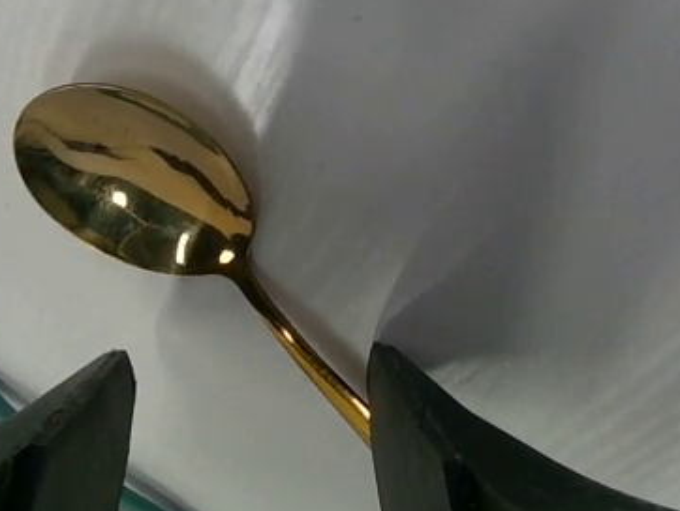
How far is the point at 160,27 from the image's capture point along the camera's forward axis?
0.125 meters

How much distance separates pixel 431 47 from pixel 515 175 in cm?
2.5

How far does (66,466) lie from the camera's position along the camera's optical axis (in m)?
0.094

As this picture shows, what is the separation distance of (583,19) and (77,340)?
0.126 meters

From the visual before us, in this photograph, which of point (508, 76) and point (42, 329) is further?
point (42, 329)

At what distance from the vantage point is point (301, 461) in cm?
17.0

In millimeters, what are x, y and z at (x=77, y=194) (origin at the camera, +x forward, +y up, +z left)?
(130, 11, 47)

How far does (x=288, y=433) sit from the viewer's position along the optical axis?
6.56 inches

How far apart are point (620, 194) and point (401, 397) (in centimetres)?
4.7

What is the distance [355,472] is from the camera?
0.549ft

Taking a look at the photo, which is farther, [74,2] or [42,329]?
[42,329]

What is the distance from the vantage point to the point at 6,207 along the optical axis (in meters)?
0.155

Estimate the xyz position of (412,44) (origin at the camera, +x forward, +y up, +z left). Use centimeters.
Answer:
(11.6, 3.2, -1.1)

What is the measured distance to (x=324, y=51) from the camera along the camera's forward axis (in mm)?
120

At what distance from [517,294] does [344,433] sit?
5.2 cm

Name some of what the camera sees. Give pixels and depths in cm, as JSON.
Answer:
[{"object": "gold spoon", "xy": [132, 198], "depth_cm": 12.7}]

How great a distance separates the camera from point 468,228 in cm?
12.9
